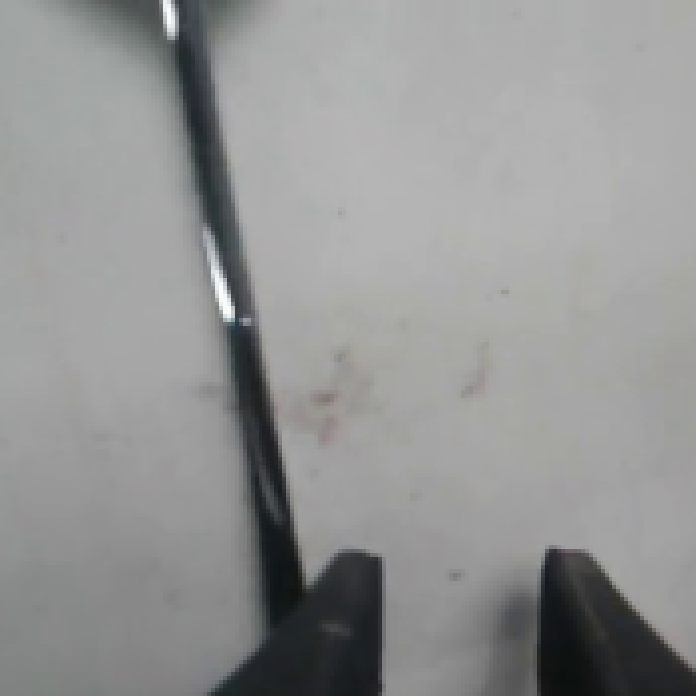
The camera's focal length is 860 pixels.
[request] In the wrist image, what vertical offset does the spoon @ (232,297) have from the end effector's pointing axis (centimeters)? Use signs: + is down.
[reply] -4
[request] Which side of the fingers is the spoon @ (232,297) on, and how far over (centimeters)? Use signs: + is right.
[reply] -3
